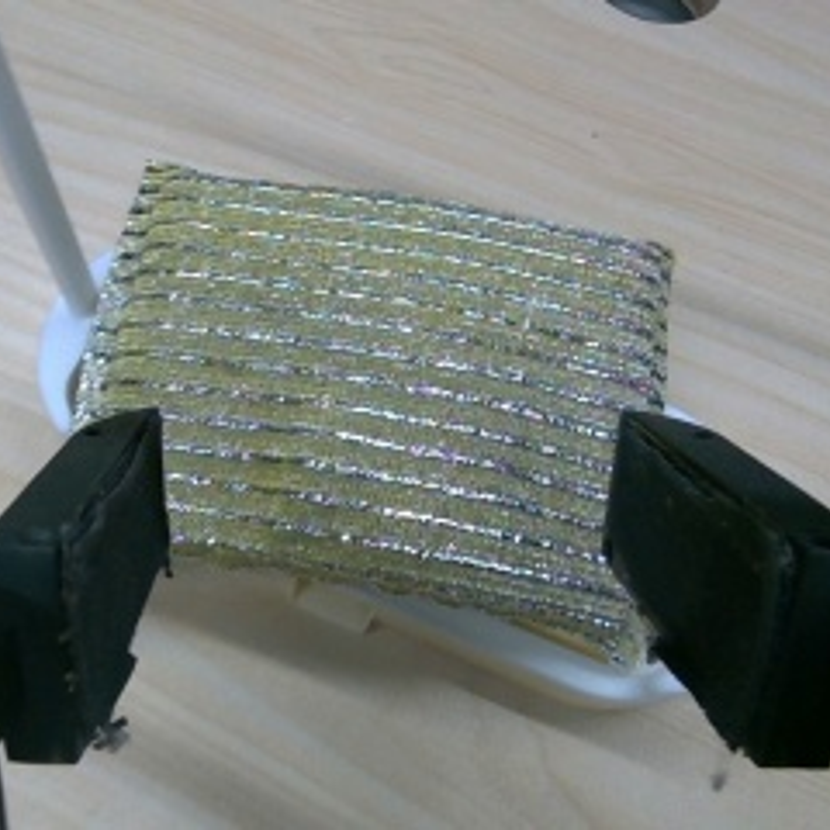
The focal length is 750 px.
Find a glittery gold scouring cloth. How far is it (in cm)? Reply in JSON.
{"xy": [389, 351], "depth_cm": 15.0}
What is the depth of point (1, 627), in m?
0.068
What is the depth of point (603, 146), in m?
0.243
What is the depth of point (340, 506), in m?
0.140
